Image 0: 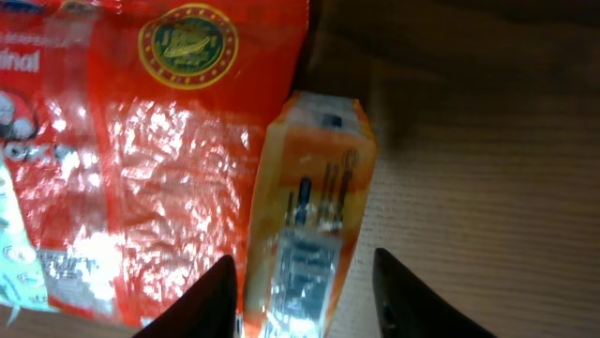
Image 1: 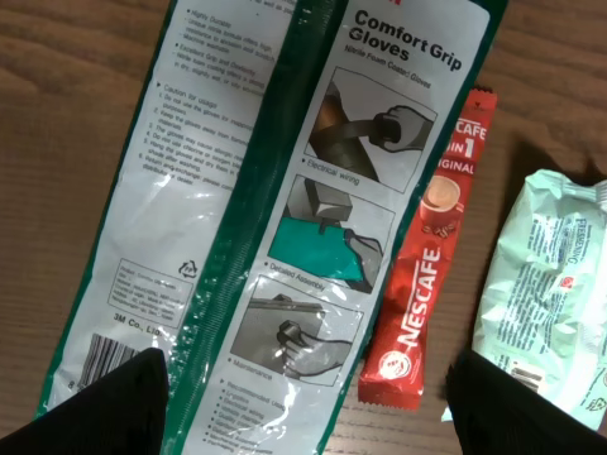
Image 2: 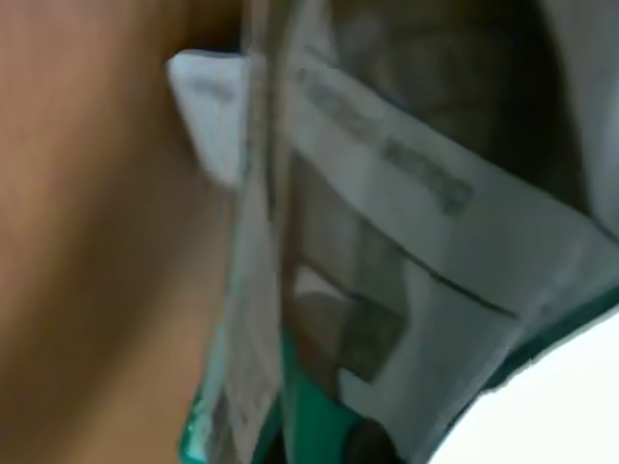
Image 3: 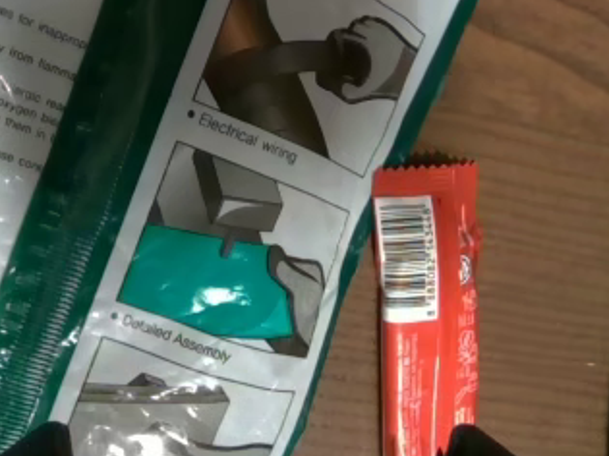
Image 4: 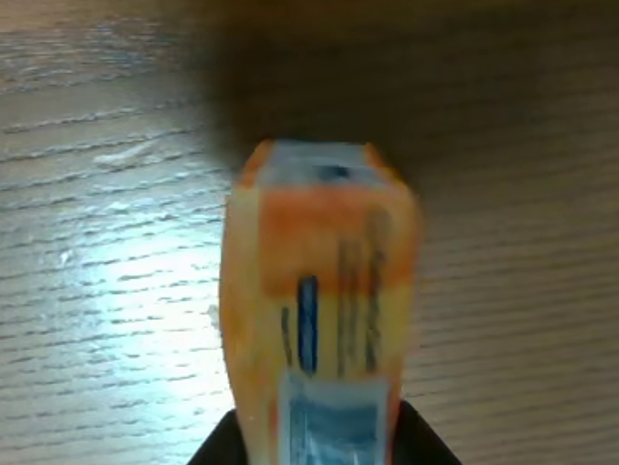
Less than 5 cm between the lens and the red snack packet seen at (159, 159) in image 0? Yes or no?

no

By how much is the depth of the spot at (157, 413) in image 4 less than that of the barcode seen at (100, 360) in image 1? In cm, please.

4.6

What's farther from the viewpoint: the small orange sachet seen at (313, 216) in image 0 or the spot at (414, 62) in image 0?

spot at (414, 62) in image 0

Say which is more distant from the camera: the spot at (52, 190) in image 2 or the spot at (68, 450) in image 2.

spot at (68, 450) in image 2

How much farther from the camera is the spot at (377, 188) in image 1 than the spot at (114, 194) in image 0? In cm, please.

8.1

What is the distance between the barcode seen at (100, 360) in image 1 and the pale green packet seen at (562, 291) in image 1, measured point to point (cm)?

21.5

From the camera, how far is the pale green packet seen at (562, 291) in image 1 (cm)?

18.6

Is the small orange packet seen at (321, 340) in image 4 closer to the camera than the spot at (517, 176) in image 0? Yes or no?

yes

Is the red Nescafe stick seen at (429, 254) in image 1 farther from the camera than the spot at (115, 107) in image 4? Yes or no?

yes

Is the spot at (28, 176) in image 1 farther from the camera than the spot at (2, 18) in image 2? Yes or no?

no

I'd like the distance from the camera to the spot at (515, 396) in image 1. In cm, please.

7.0

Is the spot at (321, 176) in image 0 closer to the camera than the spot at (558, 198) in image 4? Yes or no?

yes

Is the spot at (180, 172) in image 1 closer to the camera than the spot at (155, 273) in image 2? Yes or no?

yes

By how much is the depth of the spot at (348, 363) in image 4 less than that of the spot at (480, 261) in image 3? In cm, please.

10.8

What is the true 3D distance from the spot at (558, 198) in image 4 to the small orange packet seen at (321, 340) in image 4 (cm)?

8.4

